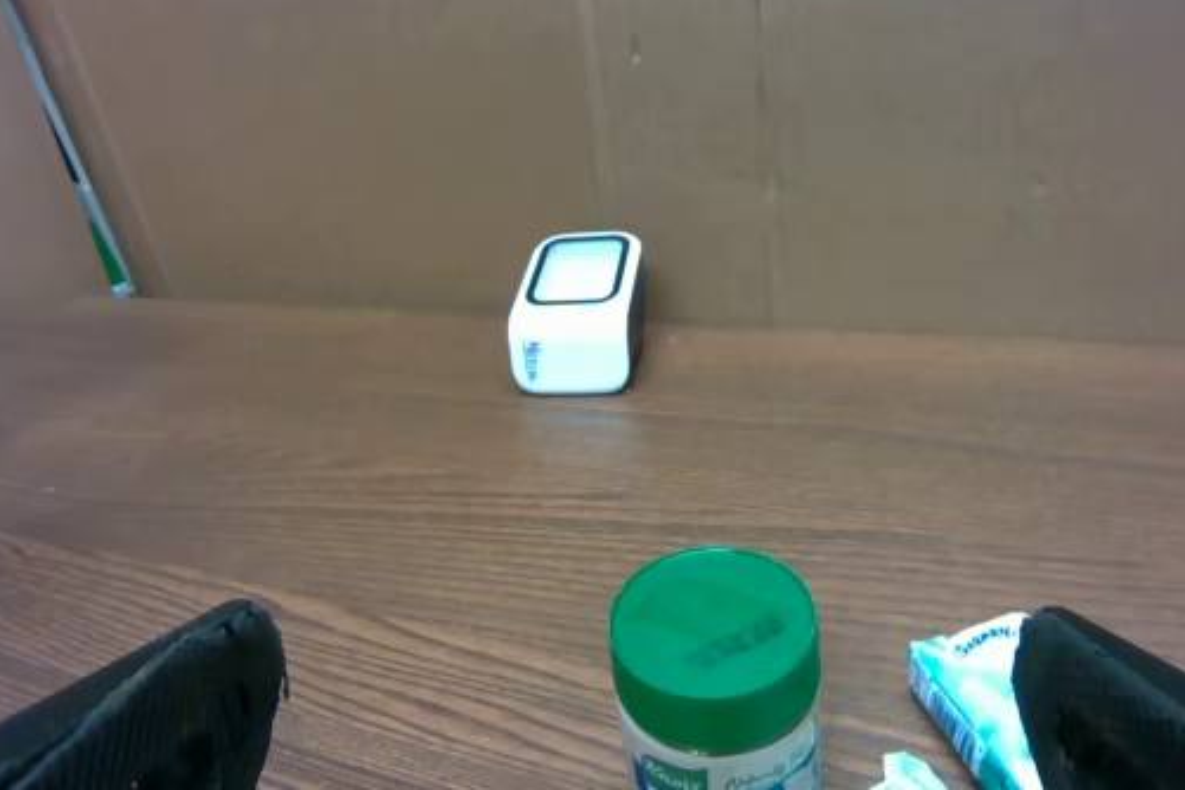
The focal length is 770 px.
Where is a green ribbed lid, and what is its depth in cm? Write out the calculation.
Location: (715, 616)
Opposite edges: (611, 650), (817, 650)
Size in the image = 817 - 611 = 206 px
True size: about 6.1 cm
Distance = focal length * true size / size in the image = 770 * 6.1 / 206 = 22.8 cm
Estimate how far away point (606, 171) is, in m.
0.65
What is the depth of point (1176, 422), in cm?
45.5
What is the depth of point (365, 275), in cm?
80.7
